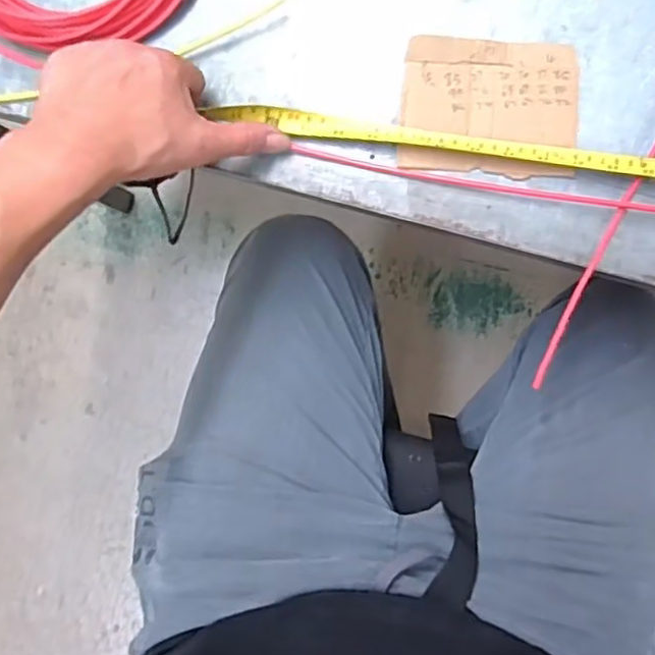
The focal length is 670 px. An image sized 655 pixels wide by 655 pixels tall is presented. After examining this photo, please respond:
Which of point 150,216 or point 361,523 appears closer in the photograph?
point 361,523

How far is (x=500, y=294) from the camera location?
107.5 cm

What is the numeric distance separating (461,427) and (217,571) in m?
0.298

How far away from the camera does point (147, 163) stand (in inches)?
16.81

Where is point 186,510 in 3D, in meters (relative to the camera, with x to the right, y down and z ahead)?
(-0.106, 0.143, 0.565)

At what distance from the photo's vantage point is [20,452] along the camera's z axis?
1.162m

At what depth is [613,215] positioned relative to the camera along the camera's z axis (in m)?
0.459

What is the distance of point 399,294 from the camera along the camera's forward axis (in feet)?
3.616

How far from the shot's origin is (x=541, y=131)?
475mm

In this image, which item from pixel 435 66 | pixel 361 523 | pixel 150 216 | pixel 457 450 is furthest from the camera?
pixel 150 216

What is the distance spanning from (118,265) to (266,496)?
0.713 m

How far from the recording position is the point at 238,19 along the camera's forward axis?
517mm

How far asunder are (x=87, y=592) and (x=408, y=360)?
0.606 meters

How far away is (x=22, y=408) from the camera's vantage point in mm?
1165

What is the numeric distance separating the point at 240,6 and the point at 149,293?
2.320ft

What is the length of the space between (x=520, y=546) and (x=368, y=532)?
0.409ft

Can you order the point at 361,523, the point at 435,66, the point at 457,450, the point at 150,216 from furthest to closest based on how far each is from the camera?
the point at 150,216, the point at 457,450, the point at 361,523, the point at 435,66

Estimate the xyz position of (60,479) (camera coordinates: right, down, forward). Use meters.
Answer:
(-0.409, 0.234, 1.153)

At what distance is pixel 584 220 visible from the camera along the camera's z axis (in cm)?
46.6

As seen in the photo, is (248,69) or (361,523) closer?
(248,69)

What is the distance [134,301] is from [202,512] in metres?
0.666

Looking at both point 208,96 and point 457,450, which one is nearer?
point 208,96

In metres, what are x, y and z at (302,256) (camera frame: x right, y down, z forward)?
(-0.021, -0.069, 0.636)
